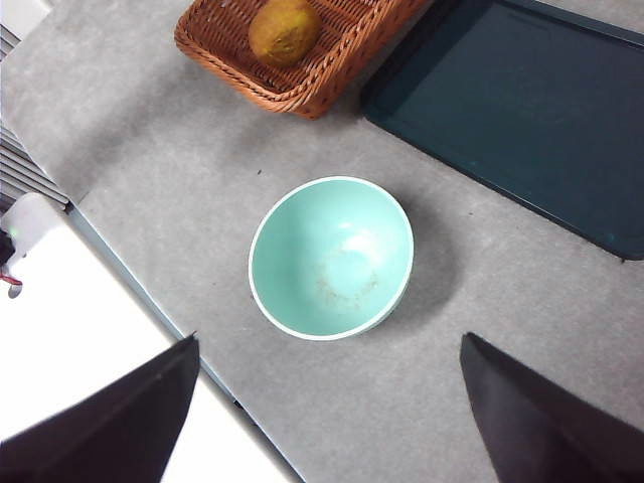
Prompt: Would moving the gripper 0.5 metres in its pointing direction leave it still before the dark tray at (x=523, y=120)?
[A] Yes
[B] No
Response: [B]

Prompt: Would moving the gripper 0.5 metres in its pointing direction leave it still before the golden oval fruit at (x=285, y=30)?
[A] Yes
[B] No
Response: [B]

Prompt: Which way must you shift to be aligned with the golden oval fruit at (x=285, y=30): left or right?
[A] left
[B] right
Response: [A]

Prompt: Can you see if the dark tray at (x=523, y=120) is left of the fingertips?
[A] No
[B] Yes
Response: [A]

